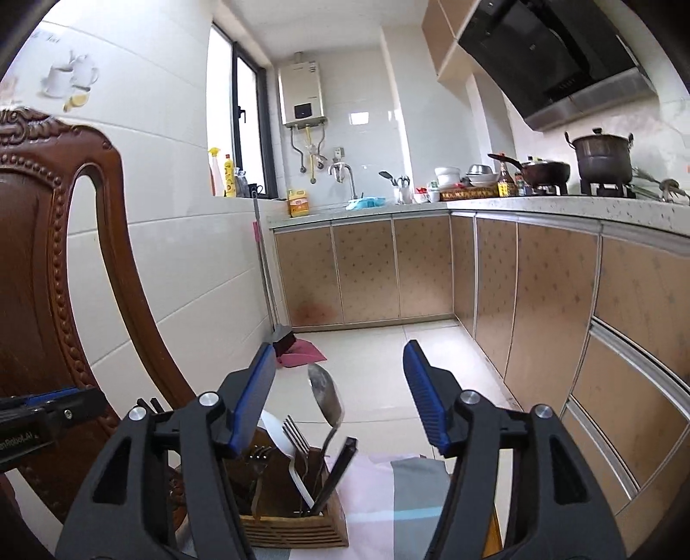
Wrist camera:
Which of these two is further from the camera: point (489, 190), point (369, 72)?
point (369, 72)

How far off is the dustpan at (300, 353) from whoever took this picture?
roughly 1.49 metres

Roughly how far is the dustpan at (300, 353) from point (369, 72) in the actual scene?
roughly 2.20 metres

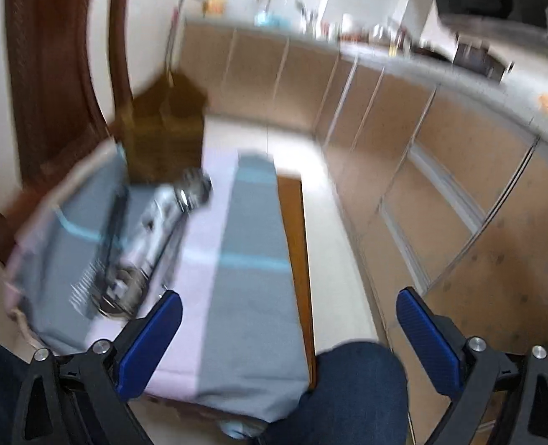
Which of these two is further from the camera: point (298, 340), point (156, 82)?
point (156, 82)

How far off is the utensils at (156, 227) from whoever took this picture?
roughly 0.35 metres

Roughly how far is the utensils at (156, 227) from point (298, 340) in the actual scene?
roughly 0.24 metres

